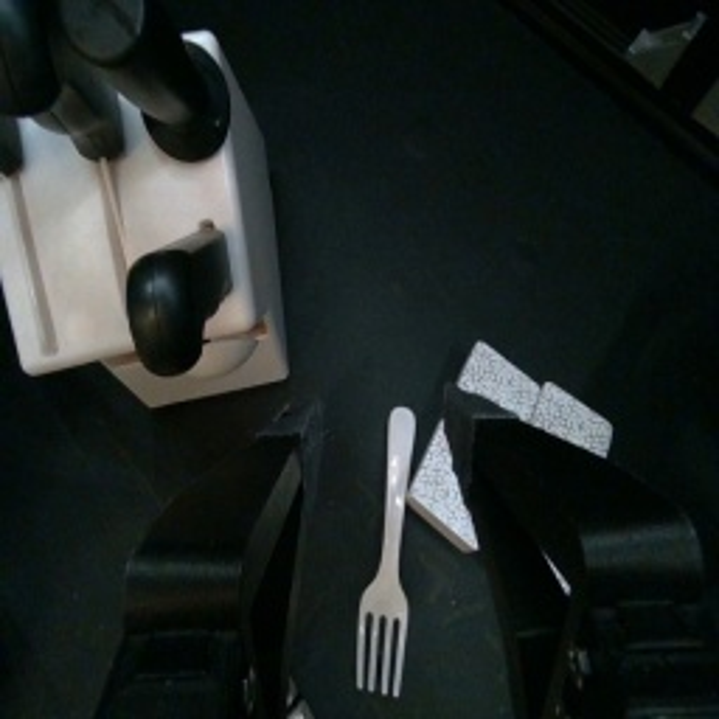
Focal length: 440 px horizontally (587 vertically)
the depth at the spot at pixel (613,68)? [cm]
30.6 centimetres

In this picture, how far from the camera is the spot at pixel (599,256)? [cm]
27.1 centimetres

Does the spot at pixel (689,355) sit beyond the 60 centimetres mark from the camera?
no

